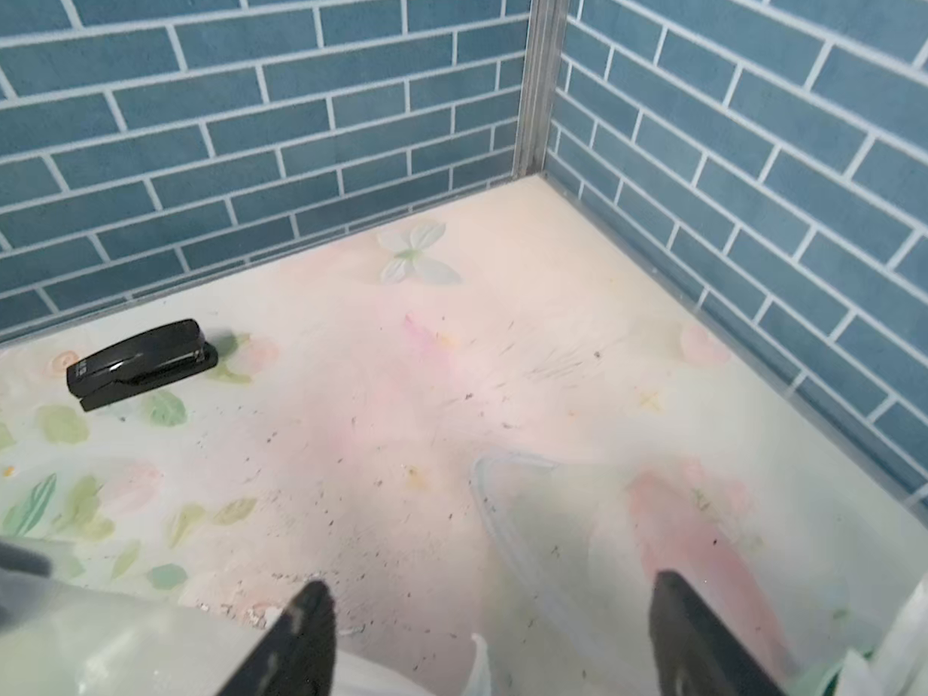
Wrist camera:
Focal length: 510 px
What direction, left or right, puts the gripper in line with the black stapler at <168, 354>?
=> From what I can see, left.
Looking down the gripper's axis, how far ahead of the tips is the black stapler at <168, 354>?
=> 30.2 centimeters forward.
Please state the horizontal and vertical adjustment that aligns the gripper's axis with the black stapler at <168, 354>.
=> You'd move 26.6 centimeters left and 13.7 centimeters down.
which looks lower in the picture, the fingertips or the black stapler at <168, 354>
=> In the picture, the fingertips appear lower than the black stapler at <168, 354>.
